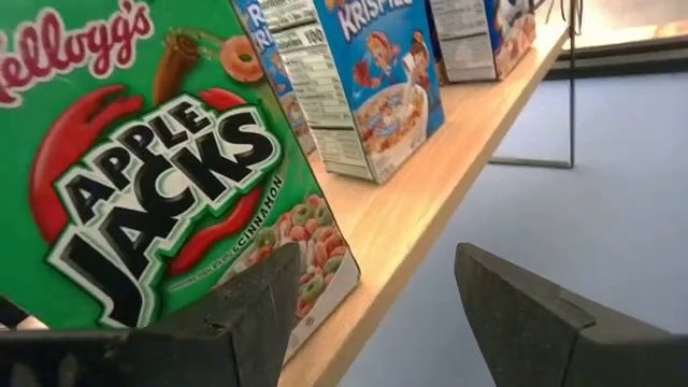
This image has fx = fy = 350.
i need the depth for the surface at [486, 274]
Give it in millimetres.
85

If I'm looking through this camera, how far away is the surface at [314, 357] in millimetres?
118

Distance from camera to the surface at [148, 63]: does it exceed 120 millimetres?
nope

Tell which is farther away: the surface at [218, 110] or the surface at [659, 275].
surface at [659, 275]

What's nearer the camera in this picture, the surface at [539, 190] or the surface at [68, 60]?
surface at [68, 60]

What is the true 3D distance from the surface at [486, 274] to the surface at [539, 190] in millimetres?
308

